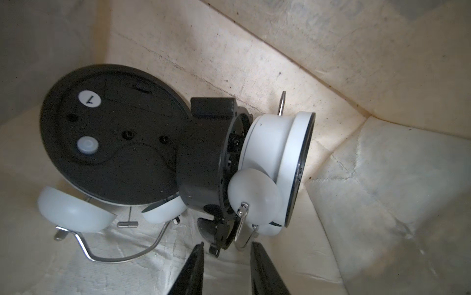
<question>How far does the hand need to go straight ahead to be even with the black alarm clock seen at (204, 153)? Tell me briefly.</question>
<answer>About 5.1 centimeters along the axis.</answer>
<question>Which way should I jog the tool to line it up with the black alarm clock seen at (204, 153), left or right? Tell me briefly.</question>
<answer>Left, as far as I can tell.</answer>
